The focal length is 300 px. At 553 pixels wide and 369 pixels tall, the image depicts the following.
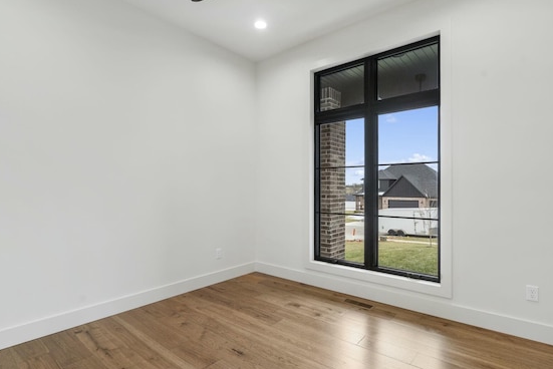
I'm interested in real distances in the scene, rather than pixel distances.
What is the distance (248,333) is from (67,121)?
2.38 metres

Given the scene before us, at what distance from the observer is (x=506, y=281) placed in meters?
2.41

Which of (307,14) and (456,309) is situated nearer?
(456,309)

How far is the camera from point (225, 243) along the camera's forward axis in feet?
13.1

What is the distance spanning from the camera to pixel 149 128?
326 centimetres

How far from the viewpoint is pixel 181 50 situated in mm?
3561

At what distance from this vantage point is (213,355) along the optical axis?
87.0 inches

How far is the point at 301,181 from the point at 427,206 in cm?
150

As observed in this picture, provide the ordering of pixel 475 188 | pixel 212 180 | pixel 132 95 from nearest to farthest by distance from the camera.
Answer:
1. pixel 475 188
2. pixel 132 95
3. pixel 212 180

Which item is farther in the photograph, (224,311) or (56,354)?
(224,311)

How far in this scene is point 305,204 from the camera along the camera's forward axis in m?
3.83

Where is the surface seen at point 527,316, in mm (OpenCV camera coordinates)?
(1976, 1039, 2307)

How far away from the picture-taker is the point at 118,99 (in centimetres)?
304

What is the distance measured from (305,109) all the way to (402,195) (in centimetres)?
158

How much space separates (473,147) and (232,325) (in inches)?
103

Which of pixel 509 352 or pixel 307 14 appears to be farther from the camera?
pixel 307 14

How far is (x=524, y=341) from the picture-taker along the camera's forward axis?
7.45ft

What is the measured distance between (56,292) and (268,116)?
9.90ft

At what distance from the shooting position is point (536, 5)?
2294 millimetres

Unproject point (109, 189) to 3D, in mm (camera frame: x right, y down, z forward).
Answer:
(-1576, 43, 2970)

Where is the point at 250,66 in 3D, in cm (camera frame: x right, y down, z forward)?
(-37, -168, 438)

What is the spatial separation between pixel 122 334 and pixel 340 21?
370cm

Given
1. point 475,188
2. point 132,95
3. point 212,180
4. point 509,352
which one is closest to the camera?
point 509,352
